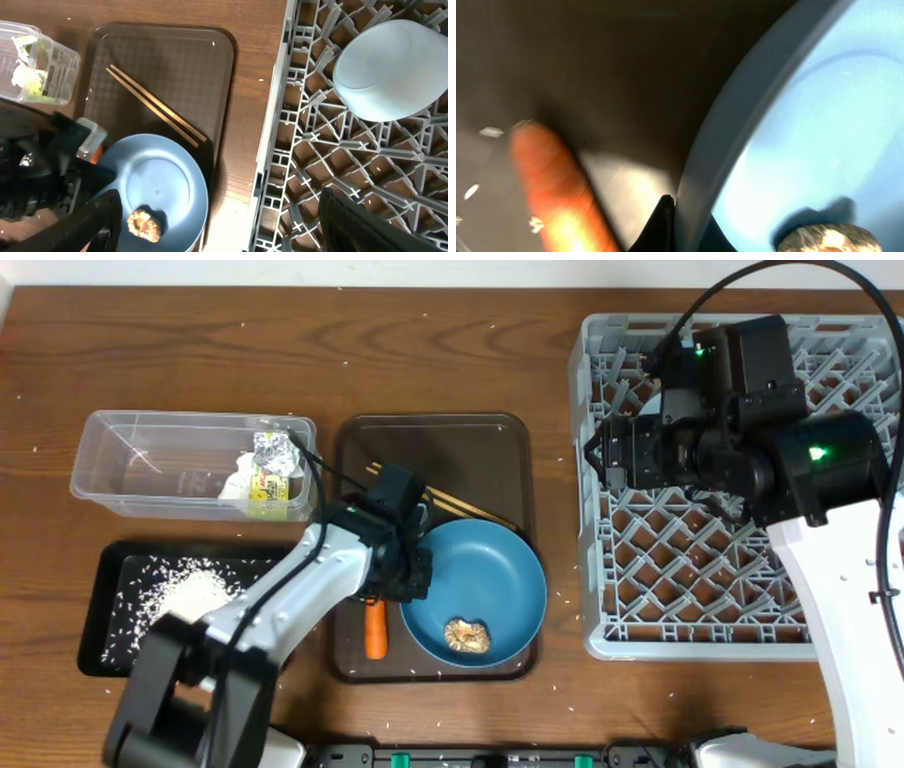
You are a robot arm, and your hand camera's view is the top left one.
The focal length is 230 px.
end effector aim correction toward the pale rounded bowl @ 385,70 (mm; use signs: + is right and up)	176, 24
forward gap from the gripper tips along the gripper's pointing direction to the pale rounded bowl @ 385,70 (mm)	176
